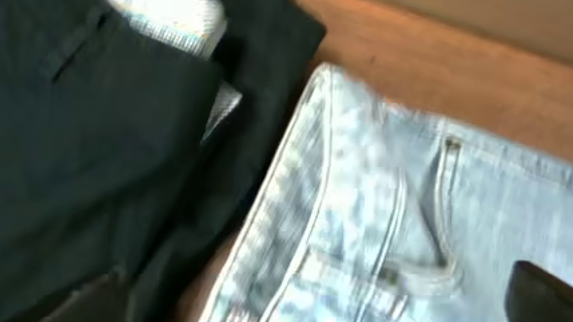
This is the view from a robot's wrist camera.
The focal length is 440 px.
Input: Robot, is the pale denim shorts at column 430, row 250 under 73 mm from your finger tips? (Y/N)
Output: N
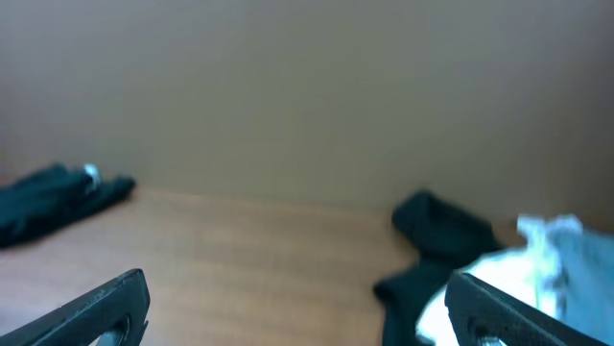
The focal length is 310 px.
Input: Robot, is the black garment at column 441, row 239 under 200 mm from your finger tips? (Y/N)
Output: N
